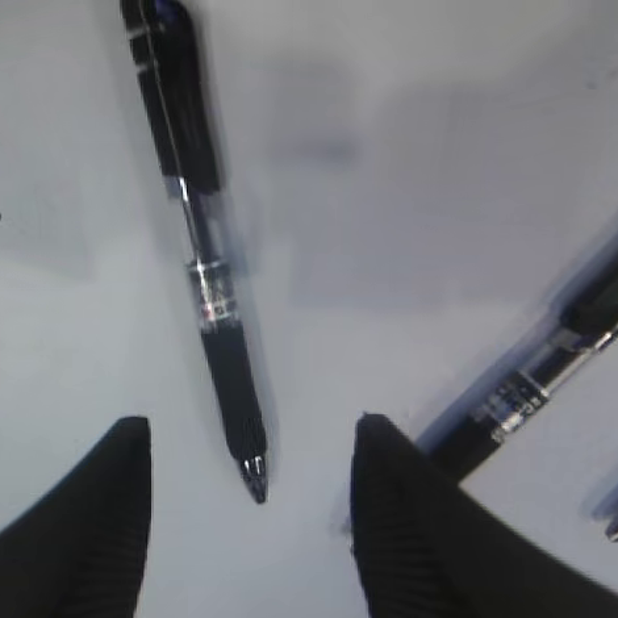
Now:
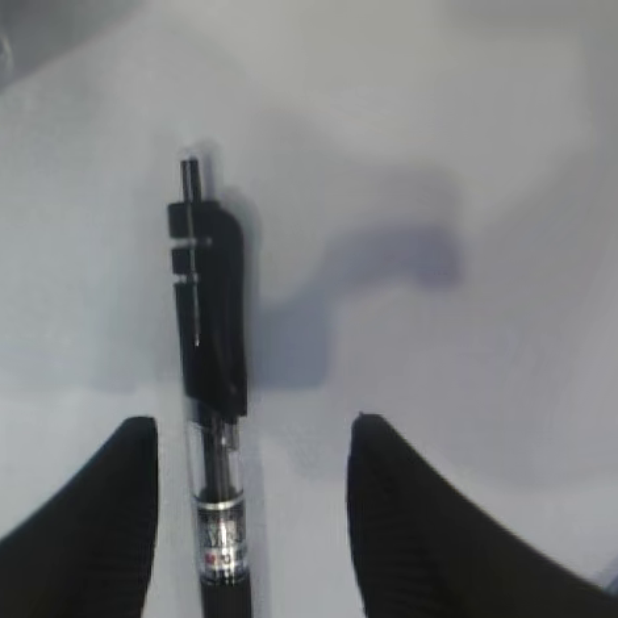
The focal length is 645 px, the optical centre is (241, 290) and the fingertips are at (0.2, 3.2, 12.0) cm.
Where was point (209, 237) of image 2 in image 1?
[161, 23]
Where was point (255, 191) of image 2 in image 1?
out of view
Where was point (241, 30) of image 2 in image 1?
out of view
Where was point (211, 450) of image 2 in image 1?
[193, 219]
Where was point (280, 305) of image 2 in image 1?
[241, 100]
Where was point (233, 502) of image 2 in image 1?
[218, 263]
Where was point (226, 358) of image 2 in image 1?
[194, 138]
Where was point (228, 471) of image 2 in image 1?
[210, 237]
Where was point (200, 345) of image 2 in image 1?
[170, 124]
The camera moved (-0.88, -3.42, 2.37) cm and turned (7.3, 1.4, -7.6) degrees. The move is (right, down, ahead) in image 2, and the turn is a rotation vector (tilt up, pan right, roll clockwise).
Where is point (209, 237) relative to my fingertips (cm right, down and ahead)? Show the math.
Match in image 1: (161, 23)
Lens distortion: small
With the camera's turn undone = (161, 23) rotated by (-7.3, -1.4, 7.6) degrees = (178, 105)
Parallax in y = 105 - 237 = -132 px
Pixels from centre = 105 - 290 = -185 px
Depth = (focal length * move down - pixels from centre * move ahead) / parallax = (645 * (-3.42) - (-185) * 2.37) / (-132) = (-2205.9 - (-438.45)) / (-132) = -1767.45 / (-132) = 13.4 cm
Right of the camera = (x - centre x) * depth / focal length = (209 - 241) * 13.4 / 645 = -0.7 cm
Down from the camera = (y - centre y) * depth / focal length = (237 - 290) * 13.4 / 645 = -1.1 cm
Offset = (right, down, depth) - fingertips = (-0.7, -1.1, 13.4) - (0.2, 3.2, 12.0) = (-0.9, -4.3, 1.4) cm
If I closed now, would that point be between the fingertips? no
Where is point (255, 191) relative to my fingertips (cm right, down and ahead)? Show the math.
Match in image 1: out of view, so can't triangulate
Depth by eye: about 14.5 cm
Right of the camera = (x - centre x) * depth / focal length = (255 - 241) * 14.5 / 645 = 0.3 cm
Down from the camera = (y - centre y) * depth / focal length = (191 - 290) * 14.5 / 645 = -2.2 cm
Offset = (right, down, depth) - fingertips = (0.3, -2.2, 14.5) - (0.2, 3.2, 12.0) = (0.1, -5.4, 2.5) cm
If I closed now, would that point be between the fingertips? no
